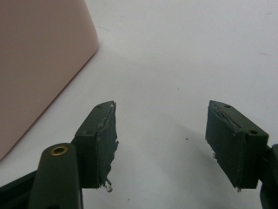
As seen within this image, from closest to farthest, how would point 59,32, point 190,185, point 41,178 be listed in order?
point 41,178
point 190,185
point 59,32

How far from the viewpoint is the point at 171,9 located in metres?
0.198

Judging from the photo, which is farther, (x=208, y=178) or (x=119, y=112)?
(x=119, y=112)

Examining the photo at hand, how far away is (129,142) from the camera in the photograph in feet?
0.415

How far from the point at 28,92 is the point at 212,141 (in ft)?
0.400

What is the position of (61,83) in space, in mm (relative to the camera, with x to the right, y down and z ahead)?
(-62, -17, 155)

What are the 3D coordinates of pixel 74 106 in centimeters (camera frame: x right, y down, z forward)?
(-5.1, 0.2, 15.0)

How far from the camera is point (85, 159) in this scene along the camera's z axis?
70 mm

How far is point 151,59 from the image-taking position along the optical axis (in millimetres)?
163

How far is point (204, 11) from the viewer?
187mm

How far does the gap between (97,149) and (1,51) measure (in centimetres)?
8.7

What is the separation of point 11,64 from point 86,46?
0.062 m

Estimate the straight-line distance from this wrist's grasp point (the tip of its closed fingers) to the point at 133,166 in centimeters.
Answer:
3.6

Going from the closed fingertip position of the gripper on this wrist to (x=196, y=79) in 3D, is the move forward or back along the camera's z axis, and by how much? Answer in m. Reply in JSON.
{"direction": "forward", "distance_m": 0.032}

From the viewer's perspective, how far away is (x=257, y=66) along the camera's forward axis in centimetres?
14.1

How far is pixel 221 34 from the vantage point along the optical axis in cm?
16.6

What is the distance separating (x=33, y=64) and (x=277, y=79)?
171 mm

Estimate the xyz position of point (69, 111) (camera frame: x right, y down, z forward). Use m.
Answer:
(-0.054, 0.006, 0.148)

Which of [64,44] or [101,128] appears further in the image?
[64,44]

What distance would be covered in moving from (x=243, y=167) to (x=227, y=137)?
13 mm

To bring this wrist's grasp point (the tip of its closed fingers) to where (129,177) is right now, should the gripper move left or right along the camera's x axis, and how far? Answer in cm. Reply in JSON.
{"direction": "left", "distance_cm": 1.9}

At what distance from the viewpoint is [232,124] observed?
0.244 feet

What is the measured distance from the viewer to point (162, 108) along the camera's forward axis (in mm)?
136

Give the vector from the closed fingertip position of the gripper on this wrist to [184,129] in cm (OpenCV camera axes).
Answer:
(1.8, 1.0, 1.3)

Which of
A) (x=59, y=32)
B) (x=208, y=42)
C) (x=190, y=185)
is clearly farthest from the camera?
(x=208, y=42)

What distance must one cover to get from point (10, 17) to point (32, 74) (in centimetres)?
3.6
